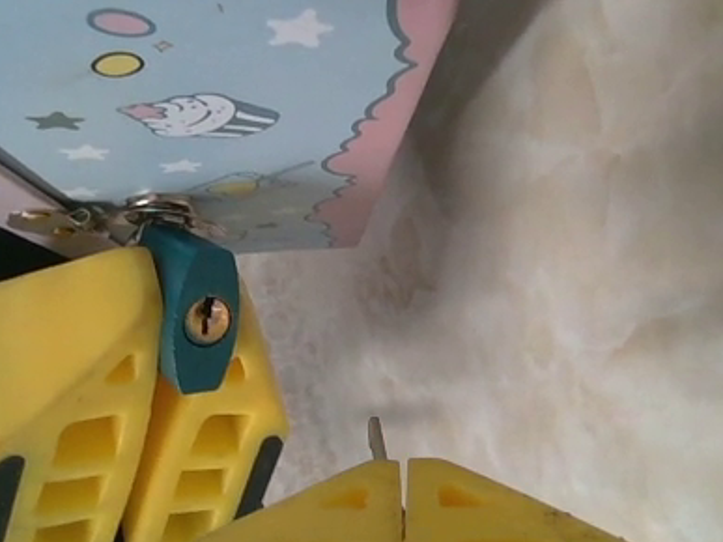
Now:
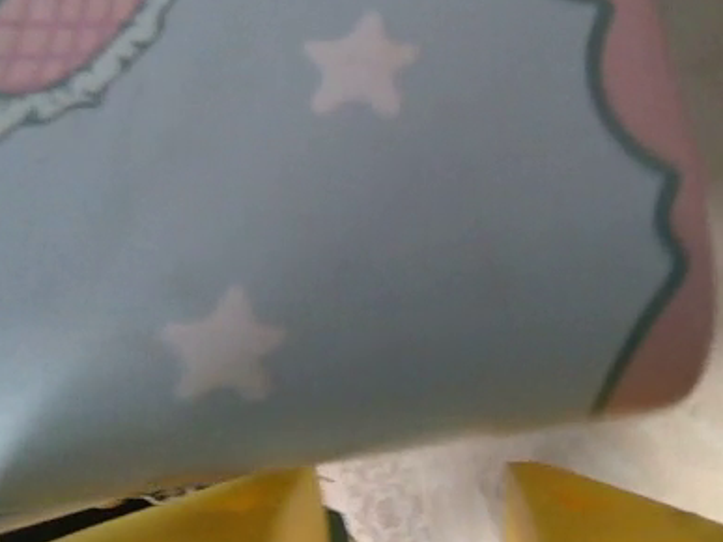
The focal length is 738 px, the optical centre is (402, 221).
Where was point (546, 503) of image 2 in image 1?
on the gripper
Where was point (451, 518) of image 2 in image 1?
[337, 346]
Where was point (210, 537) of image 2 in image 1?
on the gripper
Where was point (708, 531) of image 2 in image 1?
on the gripper
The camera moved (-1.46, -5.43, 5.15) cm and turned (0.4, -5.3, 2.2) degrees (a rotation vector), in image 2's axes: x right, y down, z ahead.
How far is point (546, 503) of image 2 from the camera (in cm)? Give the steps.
Match in image 1: it moves with the camera, so can't triangulate
Estimated depth: about 7.8 cm
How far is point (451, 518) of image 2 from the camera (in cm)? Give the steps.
Match in image 1: (337, 346)
Lens distortion: small
Without the rotation = (337, 346) rotated by (-0.4, 5.3, -2.2) degrees = (410, 352)
Parallax in y = 352 - 518 = -166 px
Pixels from centre = 352 - 221 = 131 px
Depth = (focal length * move down - pixels from centre * move ahead) / parallax = (738 * (-5.43) - 131 * 5.15) / (-166) = (-4007.34 - 674.65) / (-166) = -4681.99 / (-166) = 28.2 cm
